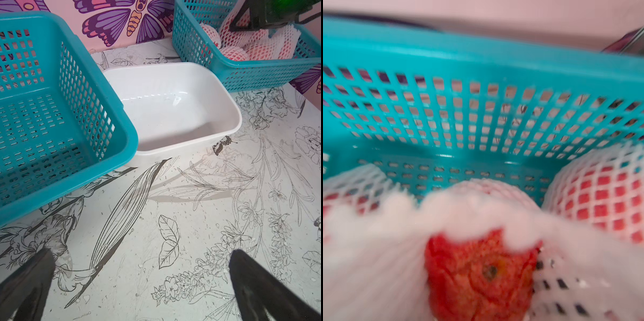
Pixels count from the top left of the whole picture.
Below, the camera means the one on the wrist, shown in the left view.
[request] Give the lateral move that would center the gripper on the white tub at pixel 171,117. Give it in centimetres.
[reply] 5.9 cm to the right
[request] How far to go forward till I'm level with the white tub at pixel 171,117 (centimetres)?
[reply] 29.8 cm
